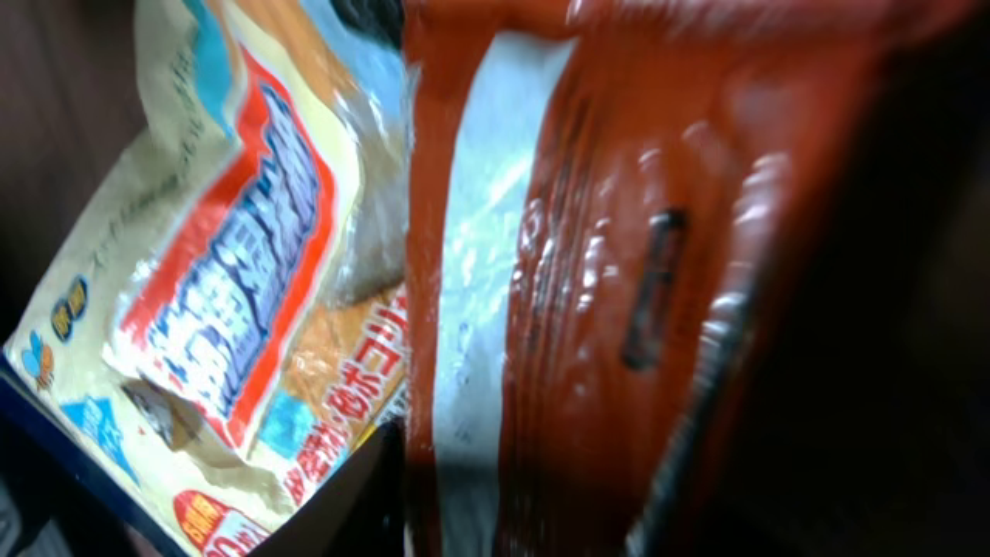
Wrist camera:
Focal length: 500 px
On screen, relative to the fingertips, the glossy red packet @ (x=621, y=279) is higher.
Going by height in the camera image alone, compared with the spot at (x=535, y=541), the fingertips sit higher.
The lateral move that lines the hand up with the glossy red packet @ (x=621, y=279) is 1.8 cm right.
